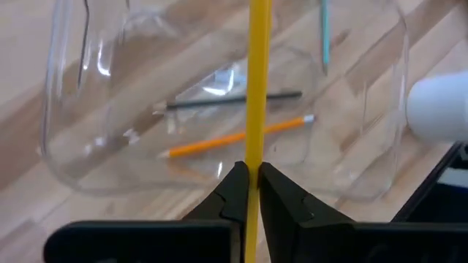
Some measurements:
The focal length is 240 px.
Which of the orange pencil seen at (234, 137) or the yellow pencil seen at (256, 88) leaves more empty space between itself and the bottom of the image?
=> the yellow pencil
Would a stick that only spans the distance from the camera to the orange pencil seen at (234, 137) be long enough to touch the yellow pencil seen at (256, 88) from the camera?
=> yes
